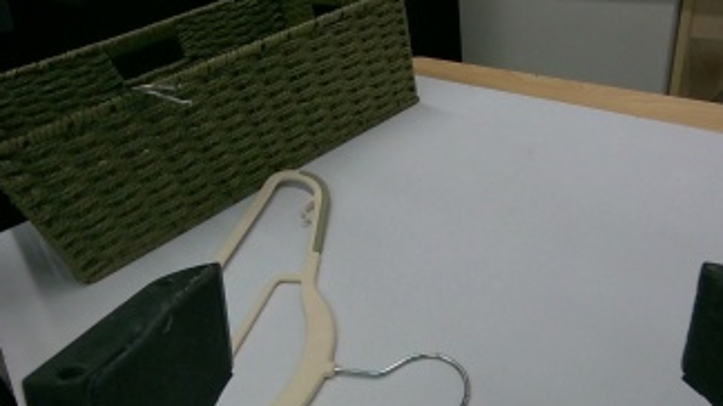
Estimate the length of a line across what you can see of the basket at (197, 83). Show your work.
Real size ≈ 36.9 cm
Edge pixels: (4, 191), (411, 57)
Apparent size = √((411 - 4)² + (191 - 57)²) = 428 px
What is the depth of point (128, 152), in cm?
36.7
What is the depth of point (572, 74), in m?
1.56
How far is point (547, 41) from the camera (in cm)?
154.5
